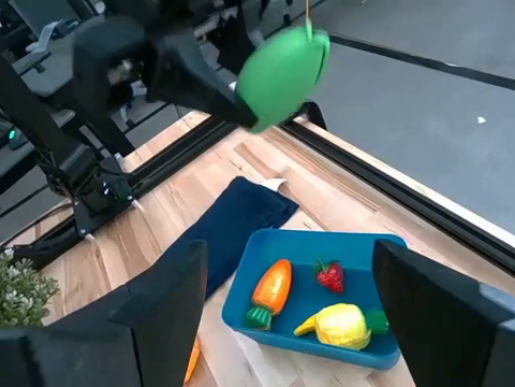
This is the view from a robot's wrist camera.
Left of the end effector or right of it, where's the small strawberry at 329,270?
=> It's right for the small strawberry at 329,270.
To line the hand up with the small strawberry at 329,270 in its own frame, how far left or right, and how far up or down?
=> You'd move 69 mm to the right and 171 mm down.
